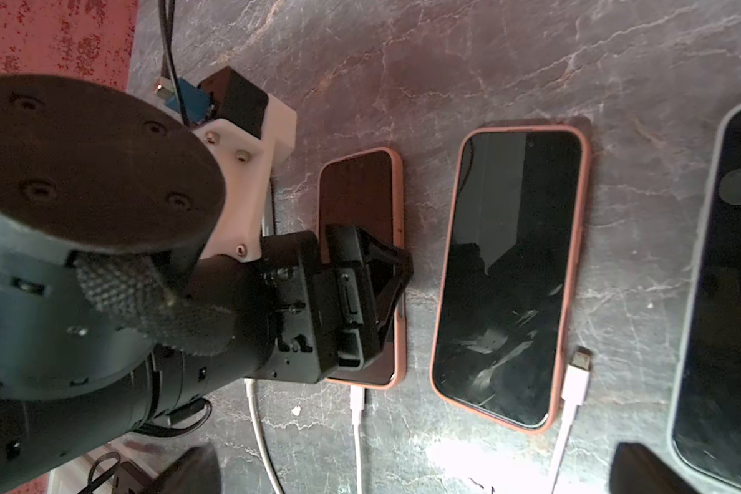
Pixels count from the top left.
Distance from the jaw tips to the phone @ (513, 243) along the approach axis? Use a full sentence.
Moving straight along its axis, the tool tip reaches the level of the phone @ (513, 243) after 5.6 in.
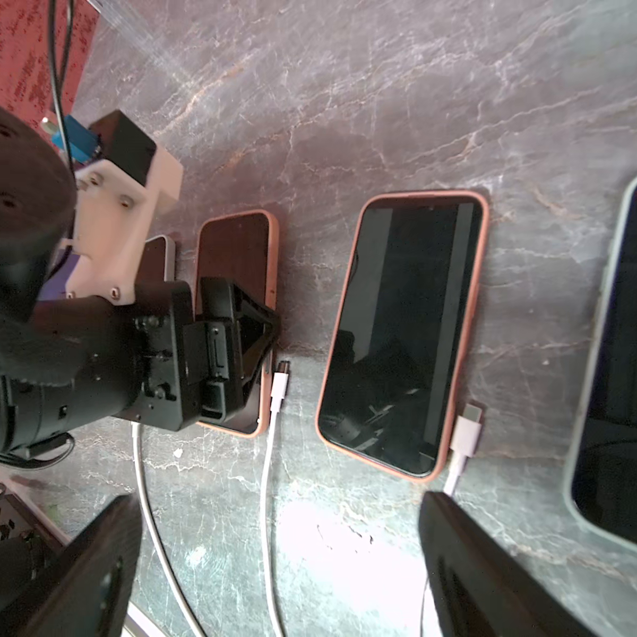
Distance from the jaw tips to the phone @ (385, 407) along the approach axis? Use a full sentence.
Moving straight along its axis, the tool tip reaches the level of the phone @ (385, 407) after 3.8 in.
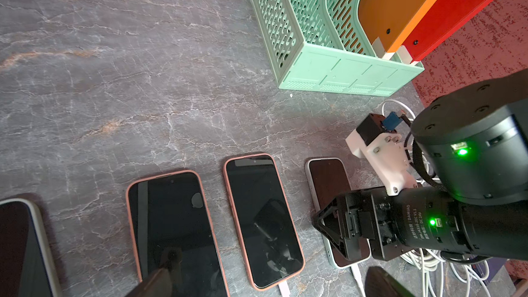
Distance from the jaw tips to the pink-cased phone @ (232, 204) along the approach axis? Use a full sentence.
Moving straight along its axis, the tool tip reaches the level of the pink-cased phone @ (232, 204) after 5.5 in.
